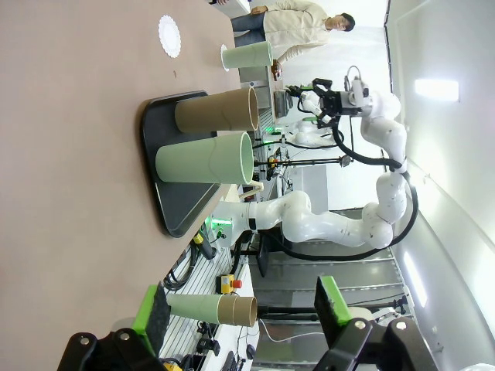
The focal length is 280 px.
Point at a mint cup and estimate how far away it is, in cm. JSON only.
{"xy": [222, 158], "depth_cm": 41.6}
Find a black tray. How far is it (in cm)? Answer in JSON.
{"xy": [181, 201], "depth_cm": 59.8}
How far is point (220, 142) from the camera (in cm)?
42.4
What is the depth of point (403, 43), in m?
2.784
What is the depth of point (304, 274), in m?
3.771
